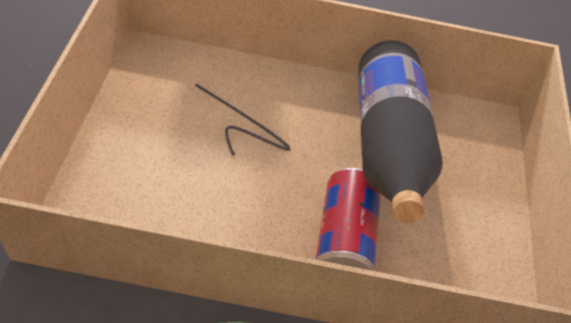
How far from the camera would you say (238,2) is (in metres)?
0.836

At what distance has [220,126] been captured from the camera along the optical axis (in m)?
0.810

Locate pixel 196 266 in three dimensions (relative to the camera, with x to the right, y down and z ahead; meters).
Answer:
(-0.089, 0.106, 0.606)

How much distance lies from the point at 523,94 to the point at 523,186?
153mm

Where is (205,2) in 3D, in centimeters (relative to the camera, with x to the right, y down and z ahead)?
(-11.0, -22.0, 84.5)

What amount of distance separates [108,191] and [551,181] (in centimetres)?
53.6

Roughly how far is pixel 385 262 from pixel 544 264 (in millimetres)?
187

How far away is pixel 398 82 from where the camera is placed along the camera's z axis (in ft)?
2.393

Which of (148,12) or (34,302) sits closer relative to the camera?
(34,302)

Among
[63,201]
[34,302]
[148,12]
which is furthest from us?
[148,12]

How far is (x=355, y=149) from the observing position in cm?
81.1

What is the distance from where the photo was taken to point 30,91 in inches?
32.12

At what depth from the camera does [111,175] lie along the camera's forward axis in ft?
2.435

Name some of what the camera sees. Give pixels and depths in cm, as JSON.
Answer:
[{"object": "can", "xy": [349, 220], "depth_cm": 66.0}]

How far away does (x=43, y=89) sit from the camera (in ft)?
2.169

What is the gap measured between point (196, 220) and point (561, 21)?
74.0 cm

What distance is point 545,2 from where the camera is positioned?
107.4cm
